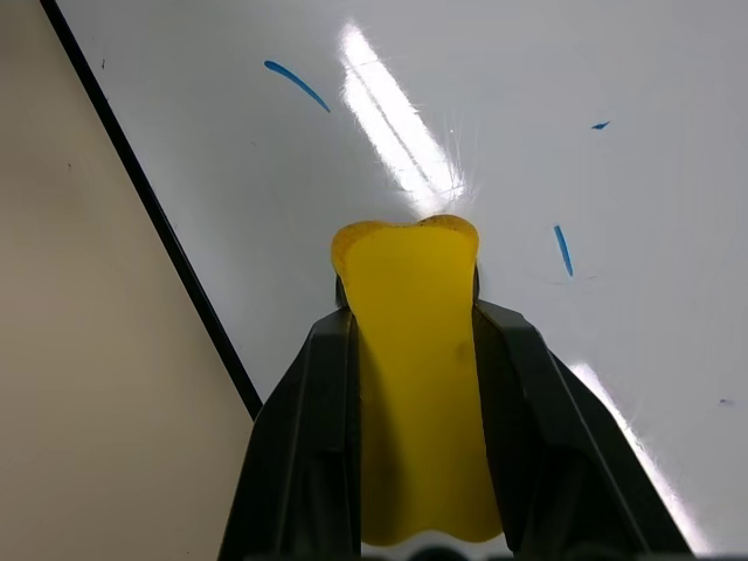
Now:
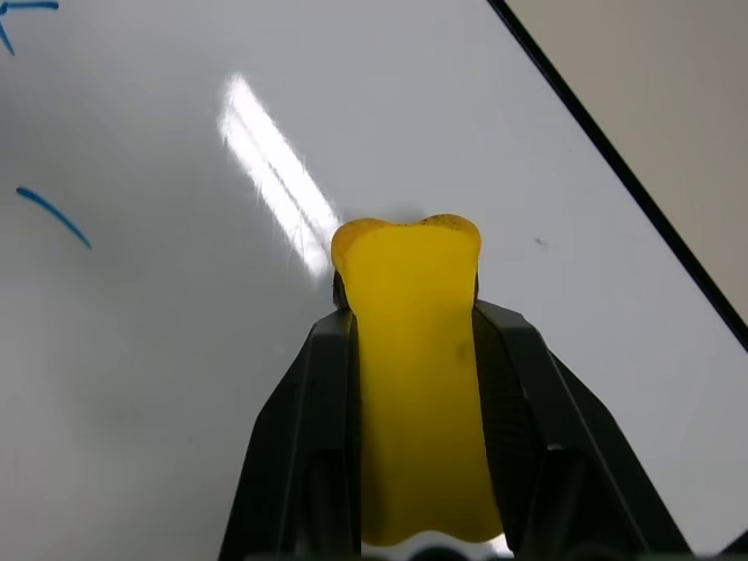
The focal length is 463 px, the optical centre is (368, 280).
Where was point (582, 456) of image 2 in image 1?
on the gripper
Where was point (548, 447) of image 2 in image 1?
on the gripper
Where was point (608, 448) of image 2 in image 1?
on the gripper
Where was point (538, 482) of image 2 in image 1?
on the gripper
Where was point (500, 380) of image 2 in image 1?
on the gripper
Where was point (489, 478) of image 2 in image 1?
on the gripper
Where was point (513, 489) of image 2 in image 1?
on the gripper
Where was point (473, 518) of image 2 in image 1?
on the gripper
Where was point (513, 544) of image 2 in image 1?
on the gripper
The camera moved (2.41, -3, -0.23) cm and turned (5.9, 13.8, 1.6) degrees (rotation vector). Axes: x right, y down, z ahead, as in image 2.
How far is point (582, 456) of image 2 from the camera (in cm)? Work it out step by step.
Same point in image 1: it moves with the camera, so can't triangulate
Estimated depth ≈ 6.1 cm
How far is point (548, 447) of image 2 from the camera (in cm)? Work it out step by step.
Same point in image 1: it moves with the camera, so can't triangulate
Estimated depth ≈ 6.1 cm
